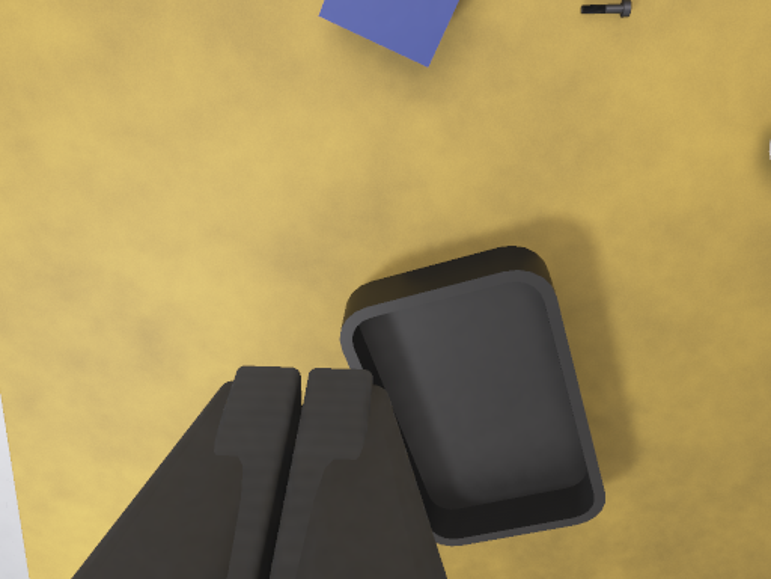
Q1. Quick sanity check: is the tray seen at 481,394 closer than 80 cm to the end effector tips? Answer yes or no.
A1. Yes.

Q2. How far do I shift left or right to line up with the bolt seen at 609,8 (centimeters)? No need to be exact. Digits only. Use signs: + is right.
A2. +10

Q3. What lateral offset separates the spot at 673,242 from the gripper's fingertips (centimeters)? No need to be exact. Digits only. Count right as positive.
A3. +15

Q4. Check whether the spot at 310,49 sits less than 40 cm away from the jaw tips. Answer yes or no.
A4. Yes.

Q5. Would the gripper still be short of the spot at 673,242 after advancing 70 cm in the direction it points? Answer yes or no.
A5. No.

